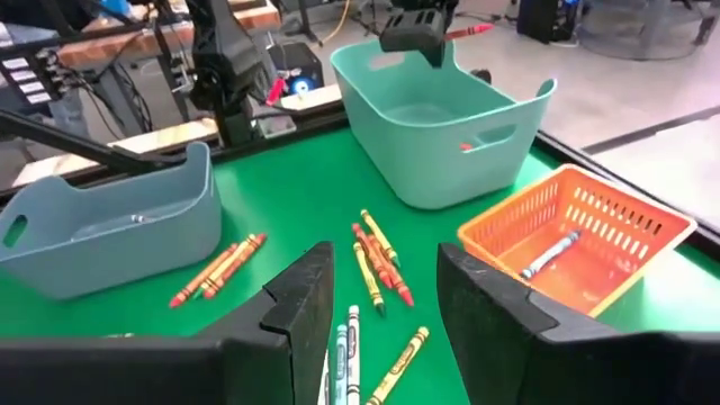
(1) Would moving the yellow crayon located at (411, 350) a bit to the right, as the camera sees it, bring it sideways closer to the bluish crayon located at (554, 252)?
Solution: yes
(2) Which piece, right or left, would the bluish crayon located at (554, 252) land in if the picture were sliced top to bottom at a point between the bluish crayon located at (554, 252) and the yellow crayon located at (411, 350)?
Solution: right
